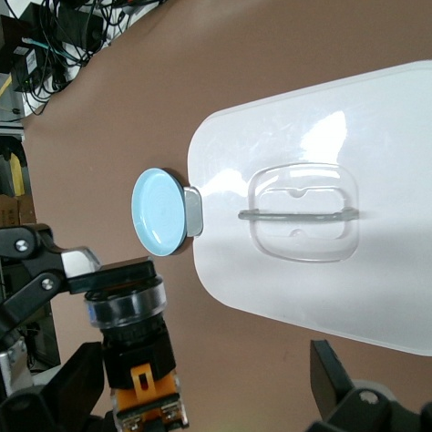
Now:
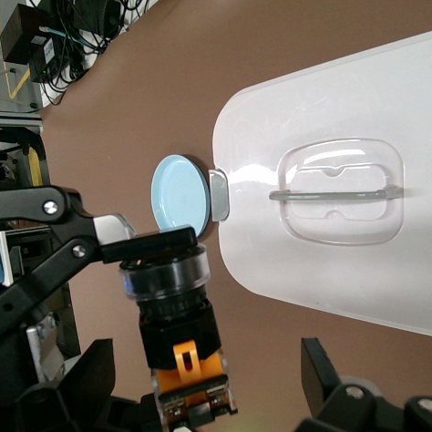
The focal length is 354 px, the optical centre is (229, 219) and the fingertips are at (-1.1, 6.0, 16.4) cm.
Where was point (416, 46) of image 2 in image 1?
[368, 82]
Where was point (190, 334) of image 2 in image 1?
[146, 357]
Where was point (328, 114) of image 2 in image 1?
[292, 139]
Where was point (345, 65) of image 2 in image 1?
[307, 95]
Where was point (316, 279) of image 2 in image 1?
[282, 293]
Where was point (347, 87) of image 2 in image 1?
[309, 116]
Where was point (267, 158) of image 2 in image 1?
[238, 178]
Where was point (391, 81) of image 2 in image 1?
[347, 113]
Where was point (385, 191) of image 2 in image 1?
[341, 214]
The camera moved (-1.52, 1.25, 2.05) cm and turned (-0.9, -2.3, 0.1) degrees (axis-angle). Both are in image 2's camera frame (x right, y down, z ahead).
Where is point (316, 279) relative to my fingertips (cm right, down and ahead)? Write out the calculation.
Same point in image 1: (282, 293)
Lens distortion: small
With the camera's turn undone = (282, 293) rotated by (0.9, 2.3, -0.1) degrees = (297, 288)
Parallax in x = 297 - 316 = -19 px
Pixels from centre = 297 - 229 = 68 px
Depth = (focal length * move right - pixels from centre * move ahead) / parallax = (354 * (-1.52) - 68 * 2.05) / (-19) = (-538.08 - 139.4) / (-19) = -677.48 / (-19) = 35.7 cm
Right of the camera = (x - centre x) * depth / focal length = (316 - 229) * 35.7 / 354 = 8.8 cm
Down from the camera = (y - centre y) * depth / focal length = (279 - 219) * 35.7 / 354 = 6.1 cm
From the fingertips = (right, down, depth) - fingertips = (8.8, 6.1, 35.7) - (-1.1, 6.0, 16.4) = (9.9, 0.1, 19.3) cm
Is that point where the fingertips would close? no
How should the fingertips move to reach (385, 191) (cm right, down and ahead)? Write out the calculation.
Same point in image 1: (341, 214)
Lens distortion: small
With the camera's turn undone = (341, 214) rotated by (0.9, 2.3, -0.1) degrees = (357, 208)
Parallax in x = 357 - 385 = -28 px
Pixels from centre = 357 - 229 = 128 px
Depth = (focal length * move right - pixels from centre * move ahead) / parallax = (354 * (-1.52) - 128 * 2.05) / (-28) = (-538.08 - 262.4) / (-28) = -800.48 / (-28) = 28.6 cm
Right of the camera = (x - centre x) * depth / focal length = (385 - 229) * 28.6 / 354 = 12.6 cm
Down from the camera = (y - centre y) * depth / focal length = (191 - 219) * 28.6 / 354 = -2.3 cm
From the fingertips = (right, down, depth) - fingertips = (12.6, -2.3, 28.6) - (-1.1, 6.0, 16.4) = (13.7, -8.3, 12.2) cm
Is that point where the fingertips would close? no
